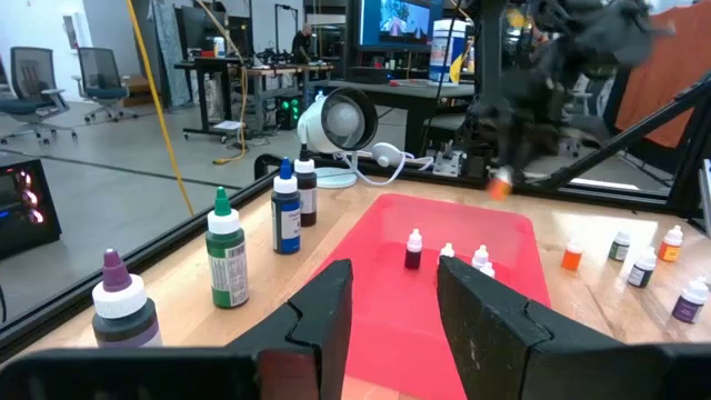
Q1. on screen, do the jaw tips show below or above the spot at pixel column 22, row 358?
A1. above

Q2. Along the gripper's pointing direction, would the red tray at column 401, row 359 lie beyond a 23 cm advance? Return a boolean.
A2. false

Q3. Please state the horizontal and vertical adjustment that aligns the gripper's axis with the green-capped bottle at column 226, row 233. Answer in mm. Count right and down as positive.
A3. [-129, 78]

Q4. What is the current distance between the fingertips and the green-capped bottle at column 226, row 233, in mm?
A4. 246

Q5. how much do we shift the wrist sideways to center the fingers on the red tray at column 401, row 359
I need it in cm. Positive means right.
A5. 2.1

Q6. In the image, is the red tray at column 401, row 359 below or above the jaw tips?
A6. below

